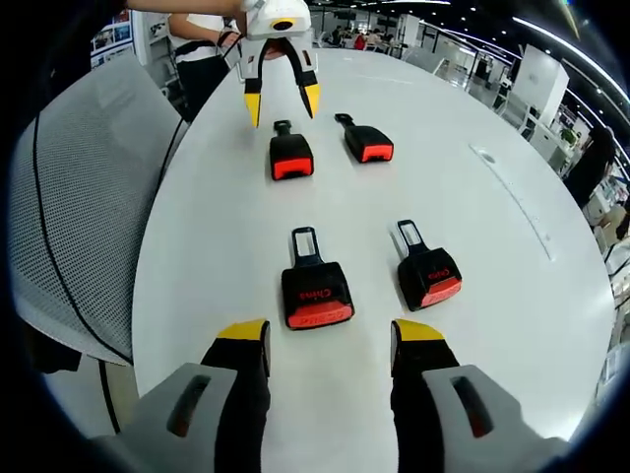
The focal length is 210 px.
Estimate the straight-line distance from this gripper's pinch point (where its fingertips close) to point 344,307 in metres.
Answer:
0.022

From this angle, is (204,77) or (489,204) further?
(204,77)

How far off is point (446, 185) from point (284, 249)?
24.0cm

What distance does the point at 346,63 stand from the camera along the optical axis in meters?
0.689

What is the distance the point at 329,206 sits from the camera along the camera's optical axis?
0.731 feet

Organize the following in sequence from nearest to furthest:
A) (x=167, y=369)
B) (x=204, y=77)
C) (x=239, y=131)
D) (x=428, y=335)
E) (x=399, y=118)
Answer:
(x=428, y=335)
(x=167, y=369)
(x=239, y=131)
(x=399, y=118)
(x=204, y=77)

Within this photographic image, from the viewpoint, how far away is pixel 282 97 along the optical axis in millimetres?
413

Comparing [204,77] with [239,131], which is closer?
[239,131]

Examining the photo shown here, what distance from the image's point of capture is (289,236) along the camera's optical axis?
0.199 m

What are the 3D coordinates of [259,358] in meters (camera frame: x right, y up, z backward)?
(-0.025, -0.050, -0.071)

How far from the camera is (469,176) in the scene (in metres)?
0.280

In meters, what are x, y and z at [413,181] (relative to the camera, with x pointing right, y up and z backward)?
(0.123, 0.071, -0.256)

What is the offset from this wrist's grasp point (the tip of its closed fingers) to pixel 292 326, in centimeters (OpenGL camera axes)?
(-2.6, -0.5, -1.5)

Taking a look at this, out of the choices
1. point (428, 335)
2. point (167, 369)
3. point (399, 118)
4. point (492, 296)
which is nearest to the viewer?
point (428, 335)

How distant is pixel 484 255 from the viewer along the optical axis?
0.642 feet

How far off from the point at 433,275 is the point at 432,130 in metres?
0.353

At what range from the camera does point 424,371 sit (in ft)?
0.189

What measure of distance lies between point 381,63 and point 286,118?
86.9 cm

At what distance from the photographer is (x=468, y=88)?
2.791m

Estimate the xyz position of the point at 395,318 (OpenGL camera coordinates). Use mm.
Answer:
(61, -70, -158)

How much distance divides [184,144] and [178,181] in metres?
0.118

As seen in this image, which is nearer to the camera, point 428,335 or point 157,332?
point 428,335

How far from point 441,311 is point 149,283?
29.0 centimetres

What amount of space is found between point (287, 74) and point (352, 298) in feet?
2.418

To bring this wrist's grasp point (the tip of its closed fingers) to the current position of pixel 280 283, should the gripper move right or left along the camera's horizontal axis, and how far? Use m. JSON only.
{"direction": "left", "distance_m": 0.040}

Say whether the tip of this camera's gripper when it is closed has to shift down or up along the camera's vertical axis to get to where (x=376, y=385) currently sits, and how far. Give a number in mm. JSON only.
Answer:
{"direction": "down", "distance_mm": 54}

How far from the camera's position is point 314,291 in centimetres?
14.5
